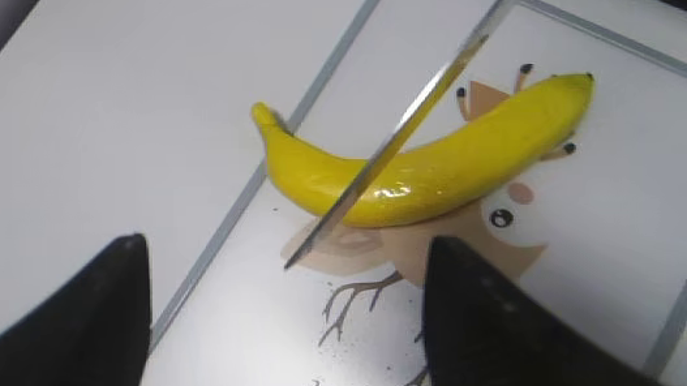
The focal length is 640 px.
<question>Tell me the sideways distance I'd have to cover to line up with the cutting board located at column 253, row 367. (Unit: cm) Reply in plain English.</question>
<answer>For the fingers to line up with the cutting board located at column 253, row 367, the hand should shift 1.4 centimetres left.</answer>
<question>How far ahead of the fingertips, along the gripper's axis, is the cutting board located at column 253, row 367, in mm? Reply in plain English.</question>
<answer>Counting only the direction the gripper points, the cutting board located at column 253, row 367 is ahead of the jaw tips by 174 millimetres.</answer>
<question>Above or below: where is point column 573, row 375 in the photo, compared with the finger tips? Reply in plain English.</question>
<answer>In the photo, point column 573, row 375 is below the finger tips.</answer>
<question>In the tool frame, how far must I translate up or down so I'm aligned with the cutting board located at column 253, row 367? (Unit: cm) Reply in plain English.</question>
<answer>The up/down move of the end effector in its own frame that lines it up with the cutting board located at column 253, row 367 is 17.5 centimetres down.</answer>
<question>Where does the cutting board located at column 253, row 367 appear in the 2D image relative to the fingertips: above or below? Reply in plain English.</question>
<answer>In the 2D image, the cutting board located at column 253, row 367 is below the fingertips.</answer>
